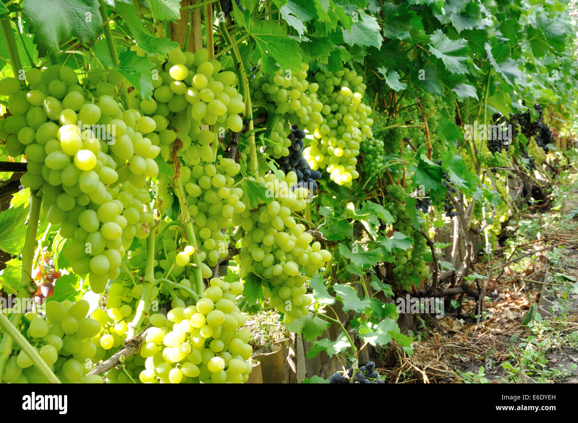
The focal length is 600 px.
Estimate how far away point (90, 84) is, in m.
0.659
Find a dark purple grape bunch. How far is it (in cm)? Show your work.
Pixel: (299, 161)
Endpoints: (291, 125), (310, 192)
Size in pixels = sqrt((310 - 291)**2 + (192 - 125)**2) = 70 px
True size ~ 13.9 cm
Distance = focal length * true size / size in pixels = 600 * 13.9 / 70 = 119.1 cm
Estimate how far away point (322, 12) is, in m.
0.882
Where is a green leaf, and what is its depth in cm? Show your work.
Pixel: (275, 46)
Endpoints: (254, 22), (296, 71)
Size in pixels = sqrt((296 - 254)**2 + (71 - 22)**2) = 65 px
True size ~ 9.7 cm
Distance = focal length * true size / size in pixels = 600 * 9.7 / 65 = 89.5 cm
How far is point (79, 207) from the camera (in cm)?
62.6
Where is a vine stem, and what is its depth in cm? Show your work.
Pixel: (190, 234)
Endpoints: (177, 178), (203, 292)
Size in pixels = sqrt((203 - 177)**2 + (292 - 178)**2) = 117 px
True size ~ 16.4 cm
Distance = focal length * true size / size in pixels = 600 * 16.4 / 117 = 84.1 cm
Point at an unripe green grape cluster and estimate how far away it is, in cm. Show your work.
Pixel: (280, 247)
Endpoints: (269, 176), (292, 320)
Size in pixels = sqrt((292 - 269)**2 + (320 - 176)**2) = 146 px
True size ~ 23.0 cm
Distance = focal length * true size / size in pixels = 600 * 23.0 / 146 = 94.5 cm
